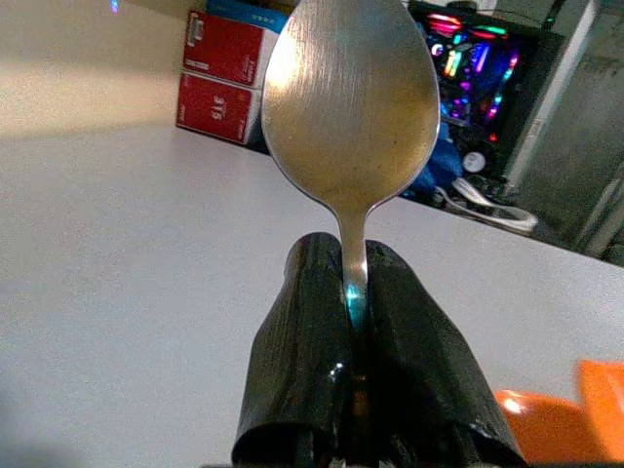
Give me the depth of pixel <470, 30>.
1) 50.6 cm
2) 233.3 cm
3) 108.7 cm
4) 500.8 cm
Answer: 3)
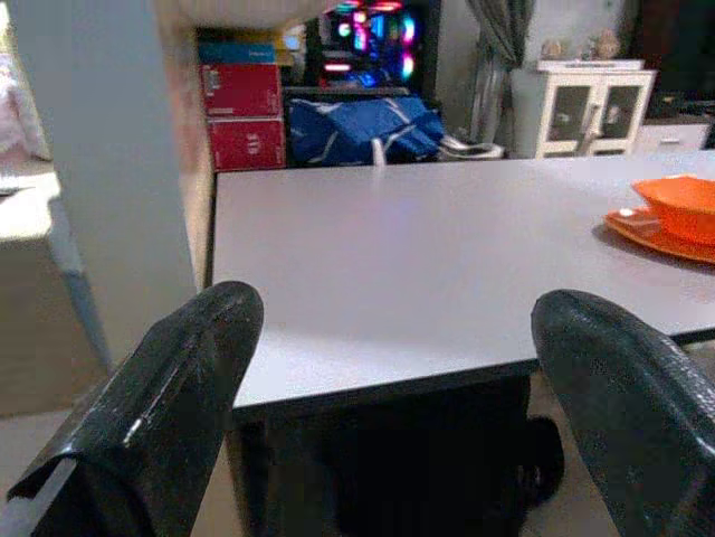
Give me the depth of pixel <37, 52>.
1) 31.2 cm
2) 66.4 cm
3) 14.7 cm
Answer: 1)
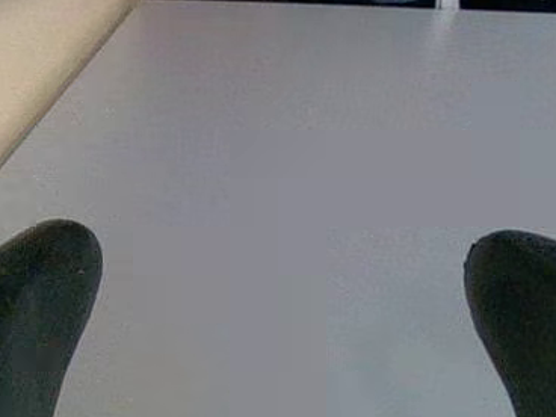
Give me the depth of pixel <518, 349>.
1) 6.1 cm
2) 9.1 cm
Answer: 2)
